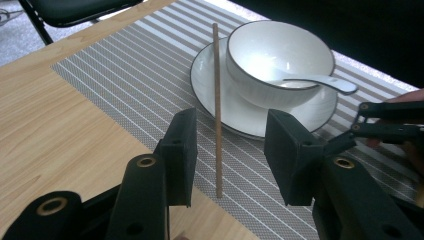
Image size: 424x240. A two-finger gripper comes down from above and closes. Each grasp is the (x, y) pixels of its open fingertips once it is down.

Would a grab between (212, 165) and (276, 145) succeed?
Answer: No

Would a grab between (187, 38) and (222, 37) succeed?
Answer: No

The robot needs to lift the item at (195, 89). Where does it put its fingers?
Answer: [[181, 98], [226, 99]]

